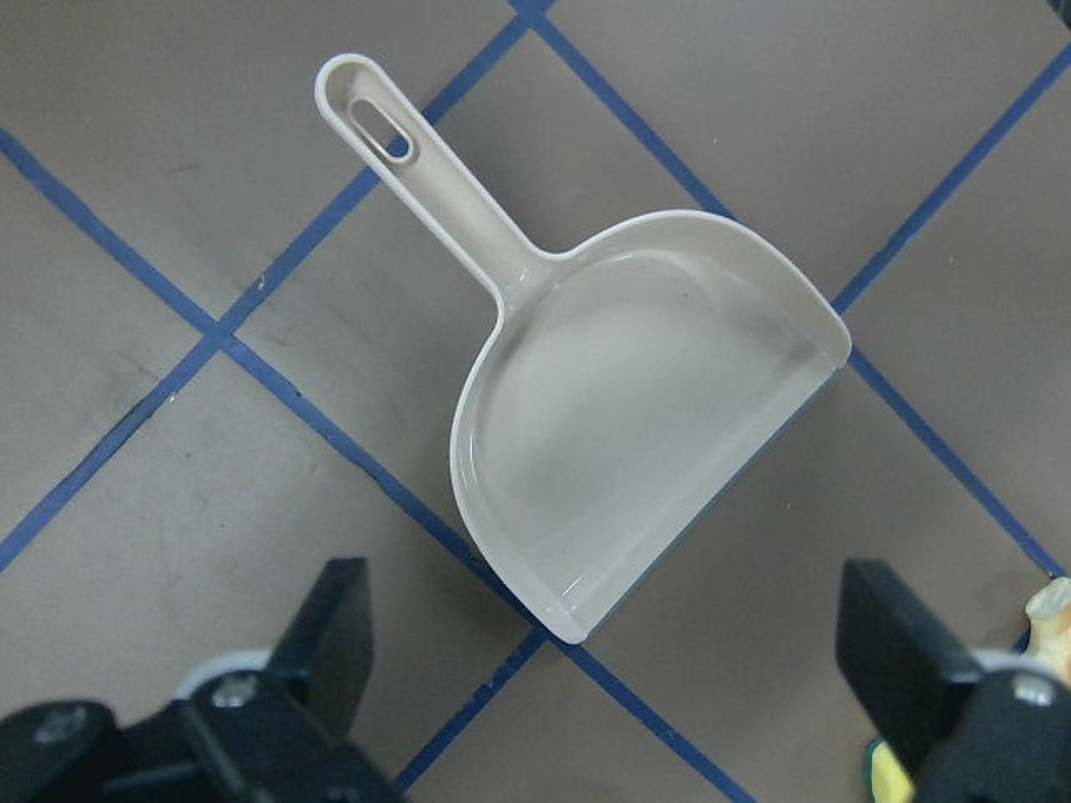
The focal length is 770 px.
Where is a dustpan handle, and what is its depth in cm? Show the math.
Location: (358, 99)
Endpoints: (326, 63), (527, 292)
Size in the image = √((527 − 326)² + (292 − 63)²) = 305 px
Real size ≈ 16.2 cm
Depth = focal length × real size / size in the image = 770 × 16.2 / 305 = 40.9 cm
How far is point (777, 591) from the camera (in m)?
0.456
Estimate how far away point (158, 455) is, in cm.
40.5
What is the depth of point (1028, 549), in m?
0.480
